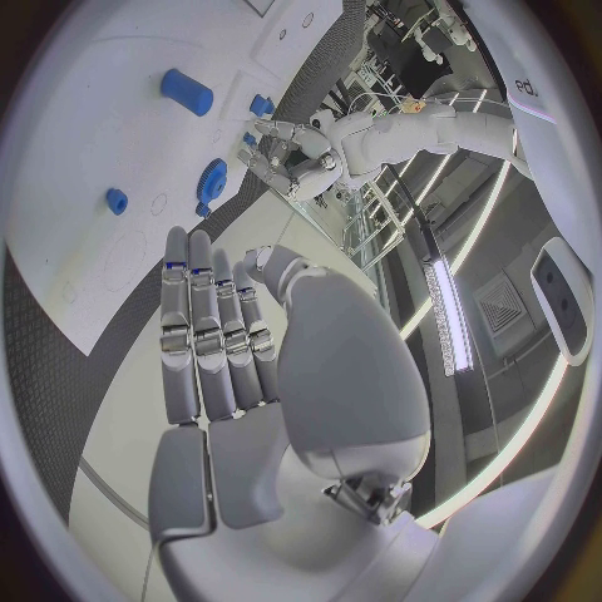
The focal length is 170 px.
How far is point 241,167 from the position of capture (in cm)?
31.6

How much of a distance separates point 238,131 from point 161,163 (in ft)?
0.493

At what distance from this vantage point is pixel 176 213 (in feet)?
0.640

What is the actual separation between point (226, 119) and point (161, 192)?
0.369 ft

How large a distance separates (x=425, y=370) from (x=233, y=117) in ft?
7.773

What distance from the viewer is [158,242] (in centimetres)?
18.9

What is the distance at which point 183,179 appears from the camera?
167 mm

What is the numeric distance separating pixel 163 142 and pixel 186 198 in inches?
4.16

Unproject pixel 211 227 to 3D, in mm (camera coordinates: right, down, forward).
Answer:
(-217, -151, 396)

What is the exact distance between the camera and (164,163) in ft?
0.392

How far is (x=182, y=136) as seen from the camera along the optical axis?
0.386 feet

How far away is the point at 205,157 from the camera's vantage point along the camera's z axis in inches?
7.06

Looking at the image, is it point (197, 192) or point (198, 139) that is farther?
point (197, 192)

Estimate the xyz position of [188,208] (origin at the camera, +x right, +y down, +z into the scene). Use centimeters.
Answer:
(-16.7, -11.5, 22.2)

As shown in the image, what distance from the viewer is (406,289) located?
211.4 cm

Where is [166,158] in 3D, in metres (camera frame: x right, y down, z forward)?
(-0.127, -0.112, 0.117)

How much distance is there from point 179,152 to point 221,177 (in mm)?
104

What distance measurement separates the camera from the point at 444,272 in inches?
19.97

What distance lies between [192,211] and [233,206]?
260 millimetres
